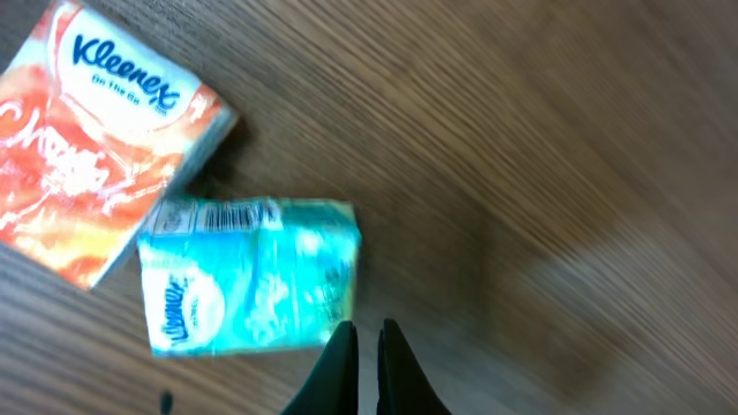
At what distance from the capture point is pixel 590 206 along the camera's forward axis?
183 millimetres

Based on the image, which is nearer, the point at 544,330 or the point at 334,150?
the point at 334,150

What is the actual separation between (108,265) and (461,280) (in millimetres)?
141

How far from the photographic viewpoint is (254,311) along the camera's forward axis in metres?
0.126

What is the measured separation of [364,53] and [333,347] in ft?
0.362

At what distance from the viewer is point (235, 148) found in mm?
143

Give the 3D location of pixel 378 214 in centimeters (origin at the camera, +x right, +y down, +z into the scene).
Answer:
(0.4, 0.3, 16.1)

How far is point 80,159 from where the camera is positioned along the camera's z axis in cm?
10.8

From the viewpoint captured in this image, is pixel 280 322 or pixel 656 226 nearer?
pixel 280 322

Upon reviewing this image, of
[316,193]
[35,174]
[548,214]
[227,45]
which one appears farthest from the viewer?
[548,214]

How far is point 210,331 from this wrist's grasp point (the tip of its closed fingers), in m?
0.061

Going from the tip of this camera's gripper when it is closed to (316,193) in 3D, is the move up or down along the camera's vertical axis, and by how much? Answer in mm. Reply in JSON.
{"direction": "up", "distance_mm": 40}

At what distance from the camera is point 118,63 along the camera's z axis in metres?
0.105

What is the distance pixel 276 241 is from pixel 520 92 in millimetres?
119

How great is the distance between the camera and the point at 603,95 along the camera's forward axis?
0.169 meters

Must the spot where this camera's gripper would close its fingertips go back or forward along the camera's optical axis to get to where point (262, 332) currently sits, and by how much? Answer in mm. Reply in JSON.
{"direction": "forward", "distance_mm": 34}

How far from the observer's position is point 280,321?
5.07 inches

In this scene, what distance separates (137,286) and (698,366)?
313 mm

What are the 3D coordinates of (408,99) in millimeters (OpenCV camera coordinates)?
(16, -44, 151)

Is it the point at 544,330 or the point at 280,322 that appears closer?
the point at 280,322

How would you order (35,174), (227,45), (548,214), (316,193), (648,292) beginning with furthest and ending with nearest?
(648,292)
(548,214)
(316,193)
(227,45)
(35,174)

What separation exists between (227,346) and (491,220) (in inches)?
4.81

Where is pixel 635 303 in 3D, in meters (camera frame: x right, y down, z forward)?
(0.147, 0.053, 0.205)

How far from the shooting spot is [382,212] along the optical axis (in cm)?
16.1

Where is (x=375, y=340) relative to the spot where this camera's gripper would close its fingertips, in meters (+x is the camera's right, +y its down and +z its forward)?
(0.004, 0.029, 0.082)

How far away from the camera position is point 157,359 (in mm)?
158

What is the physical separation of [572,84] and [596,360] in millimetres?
153
